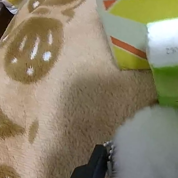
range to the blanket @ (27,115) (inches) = 7.3
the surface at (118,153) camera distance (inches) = 3.7
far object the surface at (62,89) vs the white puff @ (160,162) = surface at (62,89)
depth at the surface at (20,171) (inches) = 6.4
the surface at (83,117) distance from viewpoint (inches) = 6.0
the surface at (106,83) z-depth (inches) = 6.2
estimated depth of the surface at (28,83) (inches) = 7.9
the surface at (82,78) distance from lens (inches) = 6.7
